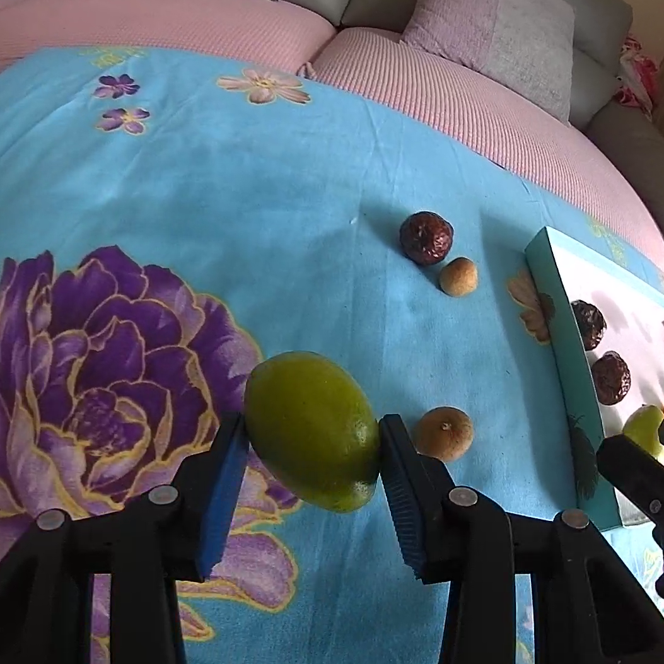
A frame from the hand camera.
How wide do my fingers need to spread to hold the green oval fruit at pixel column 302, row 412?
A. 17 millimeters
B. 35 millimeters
B
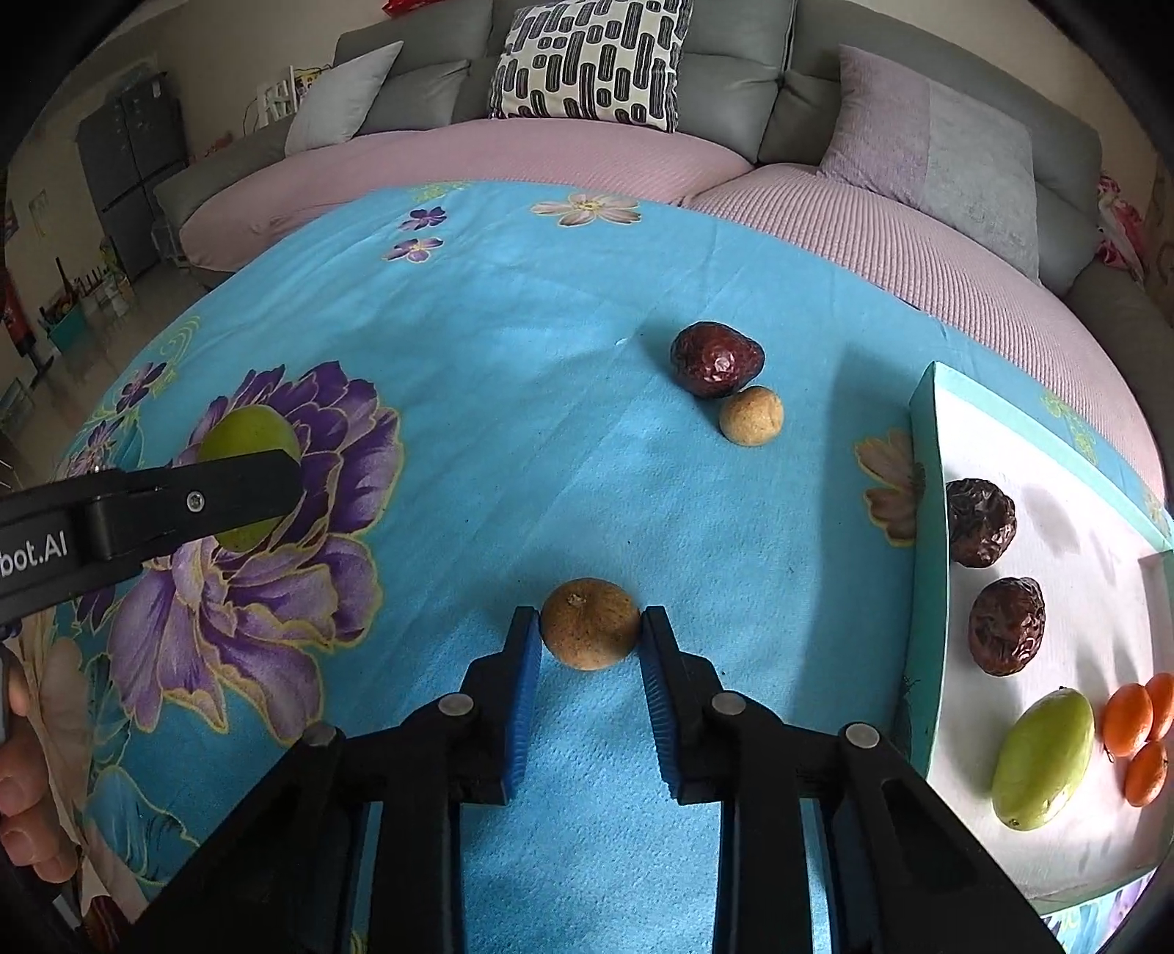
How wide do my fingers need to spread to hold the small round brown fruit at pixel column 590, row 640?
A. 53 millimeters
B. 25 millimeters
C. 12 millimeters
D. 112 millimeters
B
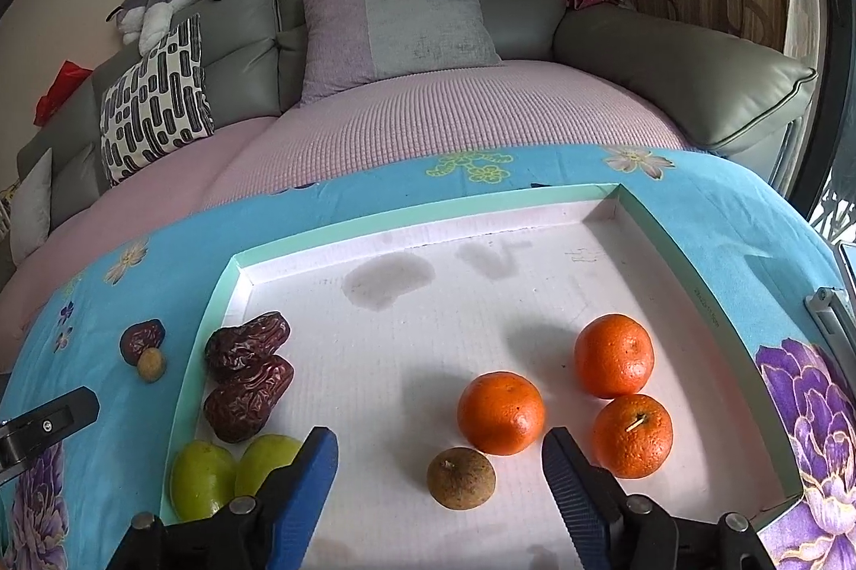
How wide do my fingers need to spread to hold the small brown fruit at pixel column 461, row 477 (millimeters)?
26 millimeters
